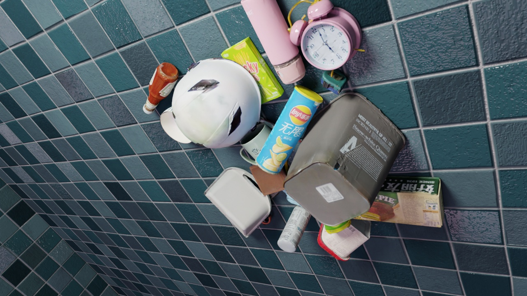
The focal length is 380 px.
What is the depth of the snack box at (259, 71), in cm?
90.4
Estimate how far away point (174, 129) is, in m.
1.07
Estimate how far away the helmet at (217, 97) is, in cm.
94.3
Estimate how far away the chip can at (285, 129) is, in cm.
88.7
